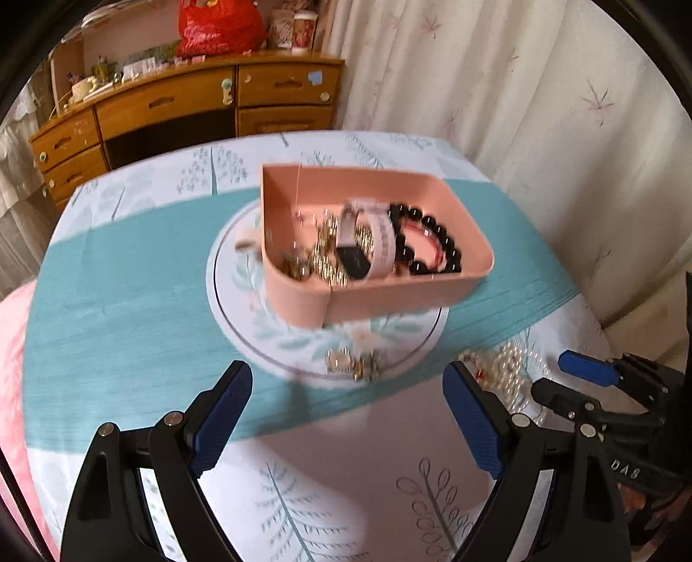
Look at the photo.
Give me the range from the camera to the spot at (x=251, y=168).
[A] 12.8 cm [B] 27.5 cm
B
quick check: the spot at (x=294, y=472) or the spot at (x=523, y=248) closer to cam?
[A] the spot at (x=523, y=248) [B] the spot at (x=294, y=472)
B
Any idea how far the spot at (x=378, y=493) is from the spot at (x=251, y=168)?
[A] 33.2 cm [B] 17.4 cm
A
Compute the depth of the spot at (x=378, y=493) in camera coordinates.
[A] 3.2 cm [B] 5.0 cm [C] 7.9 cm [D] 12.6 cm
D
For the log: distance between the spot at (x=565, y=221) and the spot at (x=523, y=248)?
[A] 6.2 cm [B] 10.9 cm
B
depth check: the spot at (x=565, y=221) vs the spot at (x=154, y=405), which is farther
[A] the spot at (x=154, y=405) [B] the spot at (x=565, y=221)
B
How distant is the spot at (x=154, y=405) from the spot at (x=267, y=178)?
[A] 19.6 cm [B] 9.7 cm
A
The spot at (x=267, y=178) — depth?
[A] 20.6 cm [B] 37.7 cm
A
